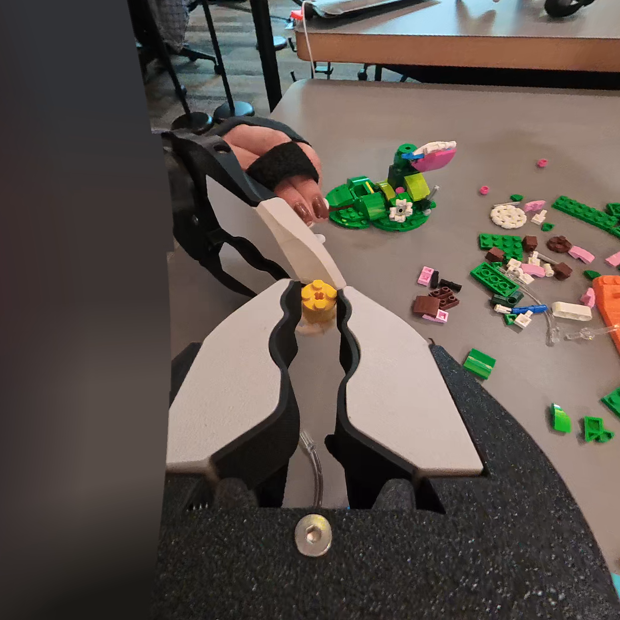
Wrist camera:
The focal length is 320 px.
Q: Where along the depth axis is the yellow round brick at <318, 299>, counting from the camera in cm? Leave out the unit.
A: 14.1
Q: The pink flower at <435, 160> closer than the grey table at <514, 129>? True or false?
A: true
Q: Measure the yellow round brick at <318, 299> to the pink flower at <435, 160>, straight line. [cm] Leave out the unit.
A: 17.0
Q: How big is the depth gap between pixel <582, 0> and pixel <580, 154> in cm? Leave out the unit.
A: 5.8
Q: Are the camera and pixel <505, 20> separated by more than 72 cm? True or false?
A: false
Q: Of the two, pixel <257, 316> and pixel <362, 187>, which one is farther back?
A: pixel <362, 187>
